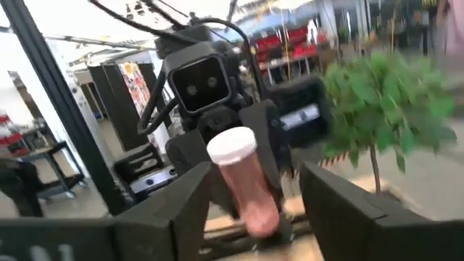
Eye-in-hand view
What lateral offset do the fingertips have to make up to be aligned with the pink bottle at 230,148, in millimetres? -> Probably 13mm to the left.
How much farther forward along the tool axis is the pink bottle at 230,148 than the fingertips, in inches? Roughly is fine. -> About 1in, forward only.
